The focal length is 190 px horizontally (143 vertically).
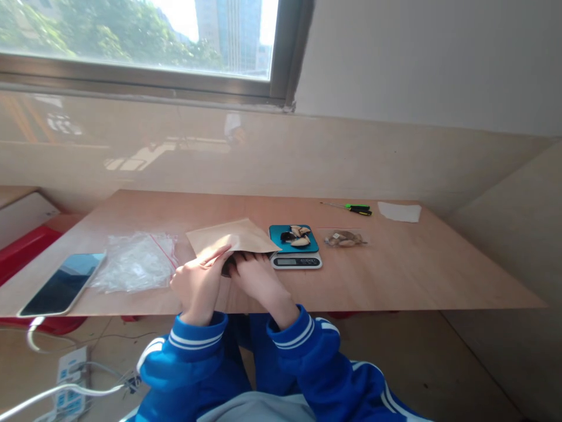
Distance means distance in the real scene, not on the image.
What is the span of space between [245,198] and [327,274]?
0.444m

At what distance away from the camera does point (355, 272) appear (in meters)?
0.493

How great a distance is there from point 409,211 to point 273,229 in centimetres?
57.1

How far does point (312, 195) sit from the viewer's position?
0.768m

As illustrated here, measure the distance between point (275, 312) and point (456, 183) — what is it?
0.920 m

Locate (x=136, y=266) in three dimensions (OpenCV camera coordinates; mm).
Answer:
(-326, 166, 401)

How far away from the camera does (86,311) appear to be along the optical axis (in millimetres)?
330

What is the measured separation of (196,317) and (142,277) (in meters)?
0.244

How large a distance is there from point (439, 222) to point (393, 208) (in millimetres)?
164

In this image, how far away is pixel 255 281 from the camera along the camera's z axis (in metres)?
0.293

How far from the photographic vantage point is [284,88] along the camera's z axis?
475 mm

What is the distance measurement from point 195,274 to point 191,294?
0.034 meters

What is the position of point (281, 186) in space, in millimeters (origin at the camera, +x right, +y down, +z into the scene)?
(-3, -123, 723)

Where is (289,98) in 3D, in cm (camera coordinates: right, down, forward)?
(1.9, -39.2, 49.6)

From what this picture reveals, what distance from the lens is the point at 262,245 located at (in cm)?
37.9

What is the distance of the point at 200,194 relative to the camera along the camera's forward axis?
698 millimetres

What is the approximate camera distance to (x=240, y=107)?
19.98 inches

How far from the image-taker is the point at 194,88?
1.503ft
